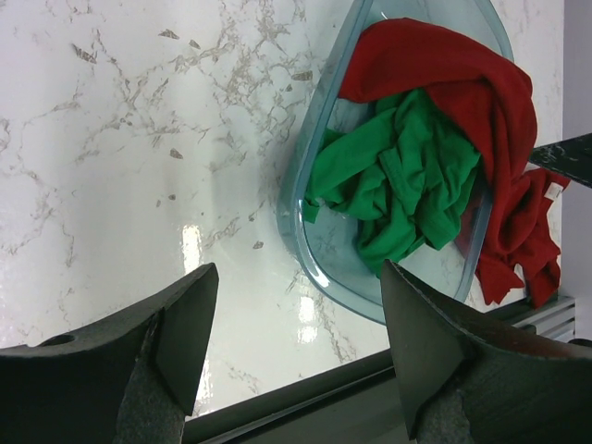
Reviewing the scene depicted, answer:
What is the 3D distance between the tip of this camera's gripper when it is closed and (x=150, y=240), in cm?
16.8

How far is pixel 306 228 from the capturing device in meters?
0.356

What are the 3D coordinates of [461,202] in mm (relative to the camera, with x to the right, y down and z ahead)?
(171, -23, 385)

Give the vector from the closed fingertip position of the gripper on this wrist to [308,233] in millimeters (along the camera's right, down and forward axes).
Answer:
(9, -9, 209)

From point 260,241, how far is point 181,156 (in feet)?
0.327

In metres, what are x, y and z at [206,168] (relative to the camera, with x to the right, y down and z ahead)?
(-0.077, -0.045, 0.298)

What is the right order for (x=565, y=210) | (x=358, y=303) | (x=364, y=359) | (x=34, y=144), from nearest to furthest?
(x=34, y=144)
(x=358, y=303)
(x=364, y=359)
(x=565, y=210)

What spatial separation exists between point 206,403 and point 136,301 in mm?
110

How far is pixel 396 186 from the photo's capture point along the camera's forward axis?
0.351 metres

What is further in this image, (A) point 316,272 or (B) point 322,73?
(B) point 322,73

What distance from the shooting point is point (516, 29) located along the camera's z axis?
0.590 metres

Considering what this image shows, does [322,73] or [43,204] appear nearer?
[43,204]

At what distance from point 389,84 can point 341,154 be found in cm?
9.3

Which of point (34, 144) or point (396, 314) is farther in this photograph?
point (34, 144)

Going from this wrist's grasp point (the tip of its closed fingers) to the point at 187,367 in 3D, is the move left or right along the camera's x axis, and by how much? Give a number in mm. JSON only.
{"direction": "left", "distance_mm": 33}

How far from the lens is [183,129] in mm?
286

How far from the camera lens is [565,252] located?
0.773m

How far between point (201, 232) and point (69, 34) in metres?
0.163

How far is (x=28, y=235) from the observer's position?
230mm

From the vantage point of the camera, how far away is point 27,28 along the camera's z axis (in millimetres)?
227

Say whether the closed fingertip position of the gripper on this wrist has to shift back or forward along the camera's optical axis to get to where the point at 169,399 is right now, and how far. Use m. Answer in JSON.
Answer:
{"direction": "back", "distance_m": 0.053}

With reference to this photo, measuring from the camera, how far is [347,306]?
27.8 cm

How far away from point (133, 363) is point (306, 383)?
1.057 ft

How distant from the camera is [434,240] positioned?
38.2 centimetres

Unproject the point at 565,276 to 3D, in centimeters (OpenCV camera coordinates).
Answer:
(57.4, 11.3, 77.8)

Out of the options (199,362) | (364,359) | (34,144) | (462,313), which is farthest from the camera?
(364,359)

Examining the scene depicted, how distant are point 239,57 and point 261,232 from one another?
0.153 meters
